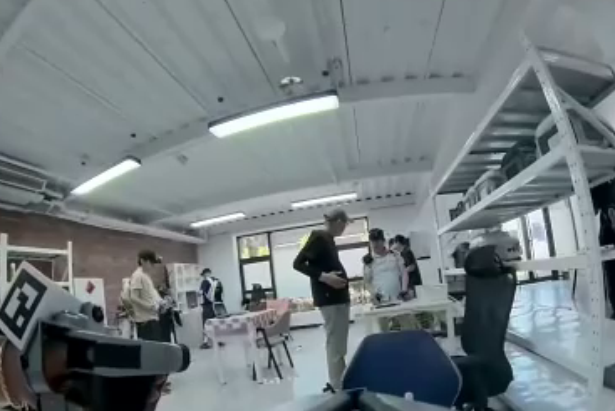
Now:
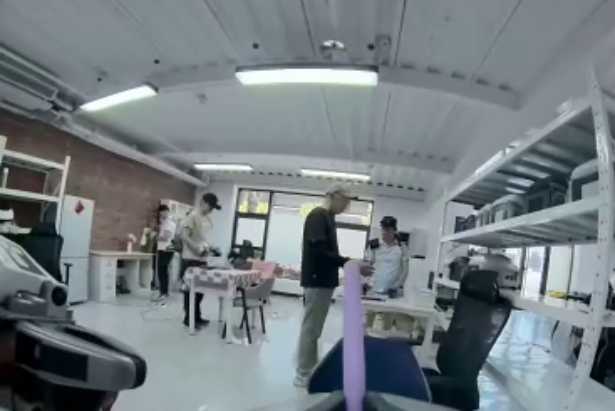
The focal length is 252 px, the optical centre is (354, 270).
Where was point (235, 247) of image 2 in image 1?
[246, 293]
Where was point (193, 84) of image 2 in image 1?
[172, 148]
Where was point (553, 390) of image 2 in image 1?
[581, 340]
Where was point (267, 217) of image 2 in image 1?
[270, 257]
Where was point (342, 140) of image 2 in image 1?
[322, 166]
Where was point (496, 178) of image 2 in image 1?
[472, 160]
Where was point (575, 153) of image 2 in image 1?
[536, 114]
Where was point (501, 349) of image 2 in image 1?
[528, 320]
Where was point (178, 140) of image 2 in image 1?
[169, 204]
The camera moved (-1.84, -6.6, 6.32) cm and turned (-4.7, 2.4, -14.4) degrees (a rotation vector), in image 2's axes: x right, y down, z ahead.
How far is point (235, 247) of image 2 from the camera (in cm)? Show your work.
In image 1: (246, 293)
Lens distortion: too large to triangulate
Depth by eye ≈ 460.2 cm
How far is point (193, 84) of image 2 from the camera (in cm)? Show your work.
In image 1: (172, 148)
Lens distortion: too large to triangulate
Depth by eye ≈ 202.2 cm
